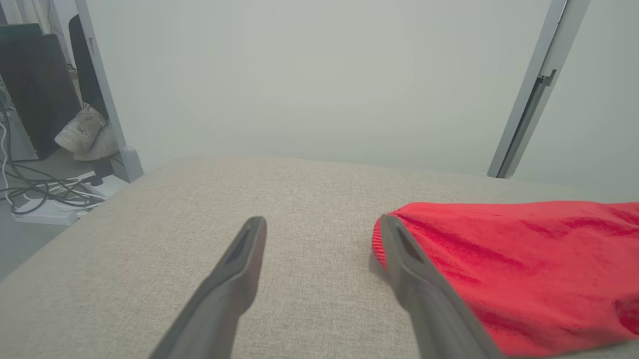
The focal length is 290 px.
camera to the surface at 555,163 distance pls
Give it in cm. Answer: 68.8
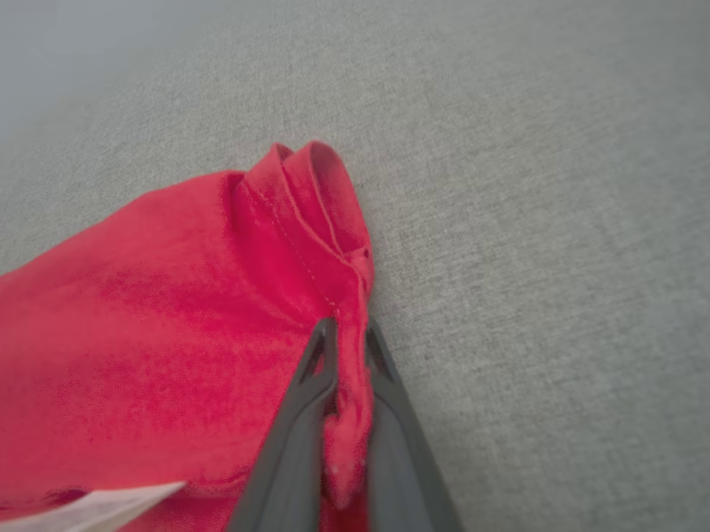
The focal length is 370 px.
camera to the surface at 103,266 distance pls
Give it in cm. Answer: 12.0
